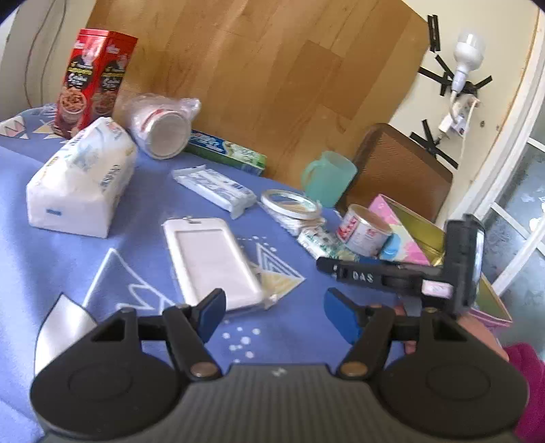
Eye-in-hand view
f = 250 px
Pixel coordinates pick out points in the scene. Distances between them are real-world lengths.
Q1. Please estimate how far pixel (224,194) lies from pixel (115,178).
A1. about 5.8 inches

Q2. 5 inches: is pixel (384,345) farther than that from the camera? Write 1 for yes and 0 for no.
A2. 0

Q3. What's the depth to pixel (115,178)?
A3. about 7.5 inches

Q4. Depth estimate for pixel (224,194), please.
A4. about 12.4 inches

